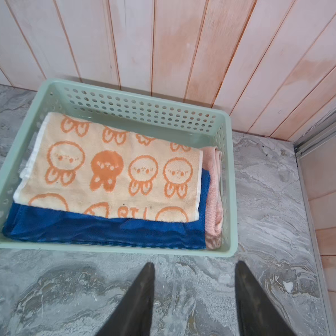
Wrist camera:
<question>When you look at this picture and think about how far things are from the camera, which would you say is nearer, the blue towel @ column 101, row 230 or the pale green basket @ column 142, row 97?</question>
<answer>blue towel</answer>
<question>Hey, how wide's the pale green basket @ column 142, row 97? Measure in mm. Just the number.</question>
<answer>344</answer>
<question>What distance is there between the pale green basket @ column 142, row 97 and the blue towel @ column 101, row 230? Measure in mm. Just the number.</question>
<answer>223</answer>
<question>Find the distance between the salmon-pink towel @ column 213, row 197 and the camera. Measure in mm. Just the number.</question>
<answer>330</answer>
